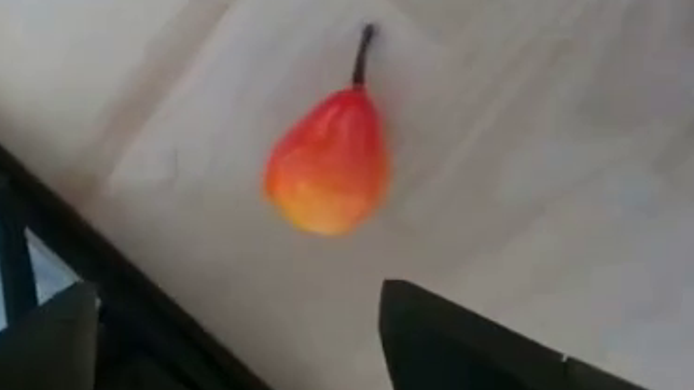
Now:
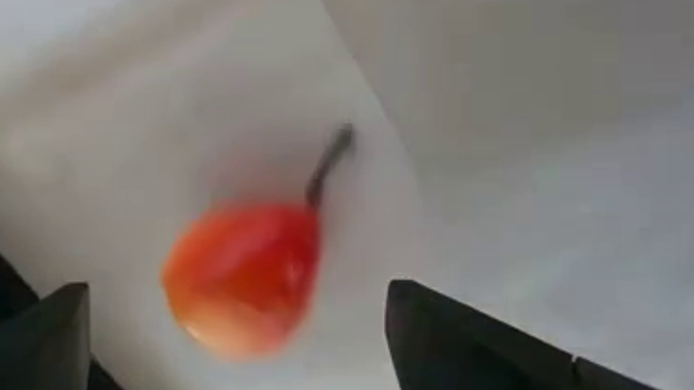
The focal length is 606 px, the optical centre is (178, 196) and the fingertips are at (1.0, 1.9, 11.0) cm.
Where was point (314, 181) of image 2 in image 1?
[357, 67]
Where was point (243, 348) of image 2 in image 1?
[342, 213]
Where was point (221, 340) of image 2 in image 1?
[320, 211]
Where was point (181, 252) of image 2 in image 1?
[270, 161]
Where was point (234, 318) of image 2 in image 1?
[327, 190]
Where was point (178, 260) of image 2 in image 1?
[271, 164]
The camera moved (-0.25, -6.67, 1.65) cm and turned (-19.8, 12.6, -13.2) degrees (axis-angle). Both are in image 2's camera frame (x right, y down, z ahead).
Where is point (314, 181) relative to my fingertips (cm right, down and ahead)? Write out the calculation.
Same point in image 1: (357, 67)
Lens distortion: small
With the camera's turn undone = (357, 67) rotated by (19.8, -12.6, 13.2) degrees = (285, -130)
Shift in y = -130 - 181 = -311 px
Pixels from centre = -130 - 196 = -326 px
Depth = (focal length * move down - pixels from centre * move ahead) / shift = (606 * (-6.67) - (-326) * 1.65) / (-311) = (-4042.02 - (-537.9)) / (-311) = -3504.12 / (-311) = 11.3 cm
Right of the camera = (x - centre x) * depth / focal length = (314 - 178) * 11.3 / 606 = 2.5 cm
Down from the camera = (y - centre y) * depth / focal length = (181 - 196) * 11.3 / 606 = -0.3 cm
From the fingertips = (right, down, depth) - fingertips = (2.5, -0.3, 11.3) - (1.0, 1.9, 11.0) = (1.5, -2.2, 0.3) cm
Is that point where the fingertips would close? no
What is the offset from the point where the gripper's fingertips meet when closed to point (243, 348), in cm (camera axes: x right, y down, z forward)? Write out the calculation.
Same point in image 1: (342, 213)
Lens distortion: small
With the camera's turn undone = (342, 213) rotated by (19.8, -12.6, 13.2) degrees = (225, 24)
Shift in y = 24 - 348 = -324 px
Pixels from centre = 24 - 196 = -172 px
Depth = (focal length * move down - pixels from centre * move ahead) / shift = (606 * (-6.67) - (-172) * 1.65) / (-324) = (-4042.02 - (-283.8)) / (-324) = -3758.22 / (-324) = 11.6 cm
Right of the camera = (x - centre x) * depth / focal length = (243 - 178) * 11.6 / 606 = 1.2 cm
Down from the camera = (y - centre y) * depth / focal length = (348 - 196) * 11.6 / 606 = 2.9 cm
From the fingertips = (right, down, depth) - fingertips = (1.2, 2.9, 11.6) - (1.0, 1.9, 11.0) = (0.2, 1.0, 0.6) cm
Is that point where the fingertips would close? maybe
